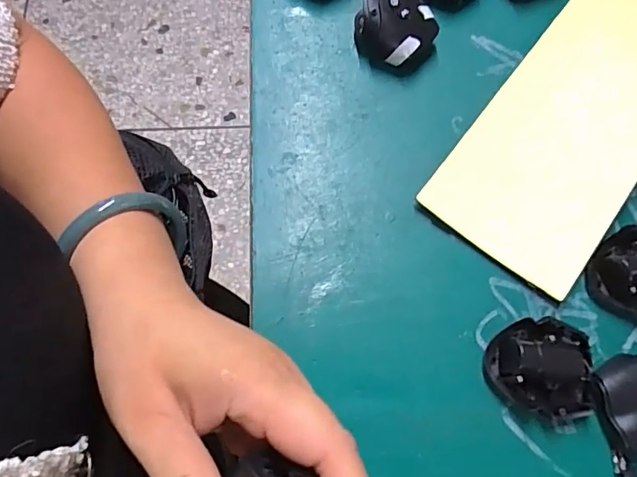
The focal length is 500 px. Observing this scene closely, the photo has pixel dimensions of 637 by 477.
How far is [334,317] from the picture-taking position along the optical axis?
0.32 meters

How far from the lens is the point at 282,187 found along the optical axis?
346 mm

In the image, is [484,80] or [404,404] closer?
[404,404]

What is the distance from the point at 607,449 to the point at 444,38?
0.974 ft

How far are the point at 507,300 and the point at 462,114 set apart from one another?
5.36 inches

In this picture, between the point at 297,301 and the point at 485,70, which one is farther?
the point at 485,70

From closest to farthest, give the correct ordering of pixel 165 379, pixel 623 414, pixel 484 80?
1. pixel 165 379
2. pixel 623 414
3. pixel 484 80

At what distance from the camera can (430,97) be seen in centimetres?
36.7

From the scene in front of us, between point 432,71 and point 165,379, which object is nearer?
point 165,379

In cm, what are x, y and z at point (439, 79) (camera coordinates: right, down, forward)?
(9.3, -12.3, 37.5)

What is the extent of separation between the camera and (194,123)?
3.892 ft

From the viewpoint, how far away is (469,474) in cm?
30.0

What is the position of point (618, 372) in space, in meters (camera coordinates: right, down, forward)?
(0.173, 0.076, 0.302)

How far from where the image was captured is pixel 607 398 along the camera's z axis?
294 millimetres

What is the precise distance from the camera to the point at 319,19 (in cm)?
38.9

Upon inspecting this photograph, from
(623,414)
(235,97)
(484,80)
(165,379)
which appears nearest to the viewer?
(165,379)

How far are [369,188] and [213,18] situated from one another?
1125 mm

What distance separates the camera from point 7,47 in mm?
261

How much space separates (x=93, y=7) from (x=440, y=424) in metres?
1.41

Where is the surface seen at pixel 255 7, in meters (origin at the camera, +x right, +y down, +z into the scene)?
(-0.052, -0.190, 0.388)

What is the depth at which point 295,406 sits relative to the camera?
18.7cm

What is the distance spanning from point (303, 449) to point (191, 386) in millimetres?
47

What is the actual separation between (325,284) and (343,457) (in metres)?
0.15
